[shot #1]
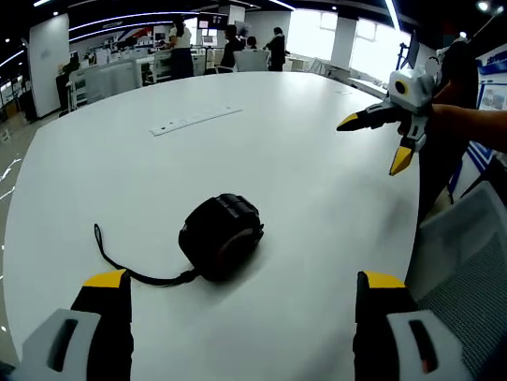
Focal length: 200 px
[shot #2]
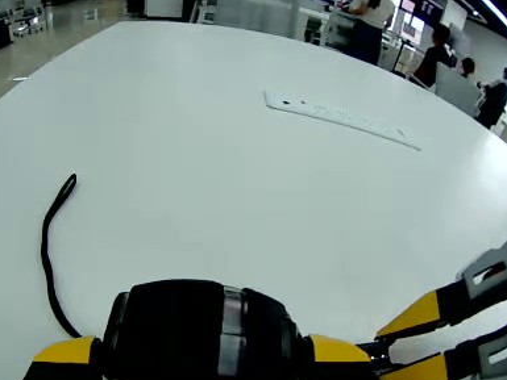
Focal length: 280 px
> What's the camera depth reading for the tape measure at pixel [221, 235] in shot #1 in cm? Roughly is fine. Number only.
17
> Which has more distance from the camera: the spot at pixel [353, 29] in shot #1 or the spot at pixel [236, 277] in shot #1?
spot at pixel [353, 29] in shot #1
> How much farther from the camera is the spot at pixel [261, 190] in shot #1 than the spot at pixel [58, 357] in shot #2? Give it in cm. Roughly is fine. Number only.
25
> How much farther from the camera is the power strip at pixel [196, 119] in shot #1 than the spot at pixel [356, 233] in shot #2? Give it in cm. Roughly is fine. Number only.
26
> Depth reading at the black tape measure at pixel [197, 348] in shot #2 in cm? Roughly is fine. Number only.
7
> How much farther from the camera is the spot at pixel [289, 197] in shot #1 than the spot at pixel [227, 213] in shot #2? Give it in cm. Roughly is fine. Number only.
9
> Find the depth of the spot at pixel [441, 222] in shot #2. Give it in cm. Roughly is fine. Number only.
30
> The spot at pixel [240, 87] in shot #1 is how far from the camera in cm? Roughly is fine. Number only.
83
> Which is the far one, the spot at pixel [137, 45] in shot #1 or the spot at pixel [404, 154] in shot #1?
spot at pixel [137, 45] in shot #1
